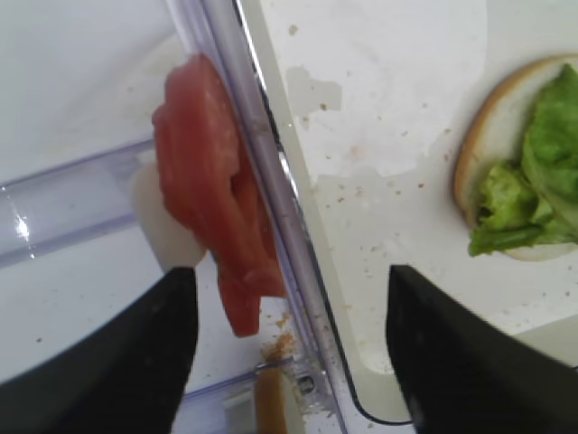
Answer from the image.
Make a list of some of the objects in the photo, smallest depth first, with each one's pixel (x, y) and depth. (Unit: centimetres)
- red tomato slice: [208, 183]; 12.9 cm
- green lettuce leaf: [534, 203]; 18.0 cm
- bread bun: [496, 134]; 18.6 cm
- bread bun: [277, 410]; 18.7 cm
- white cutting board: [383, 96]; 18.8 cm
- clear plastic container: [78, 208]; 19.2 cm

